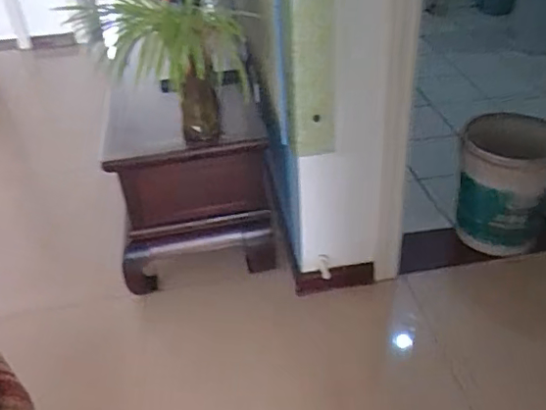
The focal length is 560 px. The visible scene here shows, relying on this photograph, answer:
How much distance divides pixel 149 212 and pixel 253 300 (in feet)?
1.324

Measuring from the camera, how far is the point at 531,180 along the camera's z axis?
58.77 inches

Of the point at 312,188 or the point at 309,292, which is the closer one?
the point at 312,188

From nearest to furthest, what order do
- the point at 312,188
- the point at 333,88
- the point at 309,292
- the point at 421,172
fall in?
the point at 333,88
the point at 312,188
the point at 309,292
the point at 421,172

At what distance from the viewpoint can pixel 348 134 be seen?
4.343 ft

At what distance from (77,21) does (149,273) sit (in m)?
1.492

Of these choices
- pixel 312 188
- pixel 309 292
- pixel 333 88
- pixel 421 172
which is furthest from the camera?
pixel 421 172

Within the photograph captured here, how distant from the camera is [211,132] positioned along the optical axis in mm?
1419

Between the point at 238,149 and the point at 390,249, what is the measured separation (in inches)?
20.15

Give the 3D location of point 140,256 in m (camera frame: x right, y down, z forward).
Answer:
(-0.371, 0.144, 1.576)

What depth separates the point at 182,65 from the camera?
1.233 metres

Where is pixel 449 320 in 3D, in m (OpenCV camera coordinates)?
(0.504, 0.329, 1.584)

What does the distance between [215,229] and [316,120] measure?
1.541 feet

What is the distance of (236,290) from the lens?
65.93 inches

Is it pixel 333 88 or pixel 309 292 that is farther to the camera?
pixel 309 292

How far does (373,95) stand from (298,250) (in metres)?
0.529

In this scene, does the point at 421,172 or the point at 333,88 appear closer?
the point at 333,88

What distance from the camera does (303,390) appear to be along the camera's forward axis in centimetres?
142.8

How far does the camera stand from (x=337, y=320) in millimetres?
1548

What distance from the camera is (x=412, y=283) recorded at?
1635mm

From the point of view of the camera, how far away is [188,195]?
1590 millimetres

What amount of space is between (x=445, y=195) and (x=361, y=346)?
0.765m

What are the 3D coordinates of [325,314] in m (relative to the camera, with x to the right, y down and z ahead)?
(0.148, 0.306, 1.564)
